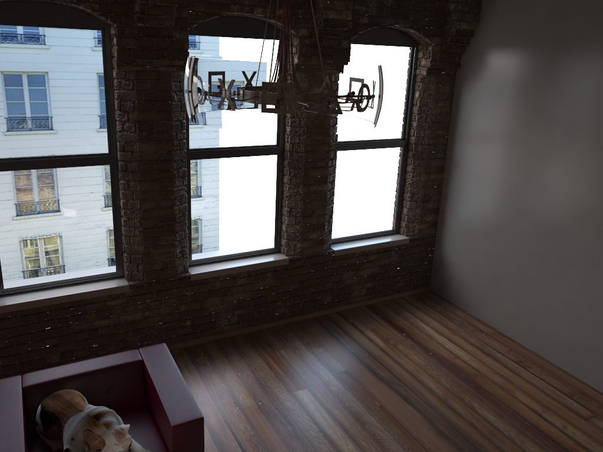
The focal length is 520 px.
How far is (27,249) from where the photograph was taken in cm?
399

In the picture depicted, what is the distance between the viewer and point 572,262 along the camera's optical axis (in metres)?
4.40

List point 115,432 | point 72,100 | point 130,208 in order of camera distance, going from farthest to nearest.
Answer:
point 130,208 > point 72,100 > point 115,432

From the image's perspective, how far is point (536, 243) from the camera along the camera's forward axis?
4700 mm

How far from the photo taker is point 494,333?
5.13 metres

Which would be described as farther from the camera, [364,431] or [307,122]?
[364,431]

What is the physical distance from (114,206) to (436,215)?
133 inches

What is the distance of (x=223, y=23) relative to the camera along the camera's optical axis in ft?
13.9

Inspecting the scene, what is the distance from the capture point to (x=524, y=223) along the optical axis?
4.78 meters

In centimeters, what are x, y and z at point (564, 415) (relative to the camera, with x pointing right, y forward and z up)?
(201, 399, -164)

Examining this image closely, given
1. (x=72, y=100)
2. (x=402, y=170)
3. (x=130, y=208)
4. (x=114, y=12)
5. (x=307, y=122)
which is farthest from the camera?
(x=402, y=170)

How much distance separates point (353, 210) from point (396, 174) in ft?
2.06

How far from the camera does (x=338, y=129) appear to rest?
6.11 ft

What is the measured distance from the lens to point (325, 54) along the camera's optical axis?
452 cm

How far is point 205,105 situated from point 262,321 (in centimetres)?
348

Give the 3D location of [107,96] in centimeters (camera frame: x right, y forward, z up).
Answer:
(-148, 398, 81)

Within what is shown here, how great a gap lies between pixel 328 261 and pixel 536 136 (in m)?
2.23

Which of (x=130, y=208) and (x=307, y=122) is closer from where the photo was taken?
(x=307, y=122)

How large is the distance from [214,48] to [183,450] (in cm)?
298

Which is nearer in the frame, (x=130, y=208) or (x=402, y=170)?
(x=130, y=208)

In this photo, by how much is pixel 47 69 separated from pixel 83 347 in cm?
219

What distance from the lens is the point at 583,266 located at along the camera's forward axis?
4319 millimetres

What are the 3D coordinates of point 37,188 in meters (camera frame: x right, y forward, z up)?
(-1.98, 3.90, 0.10)
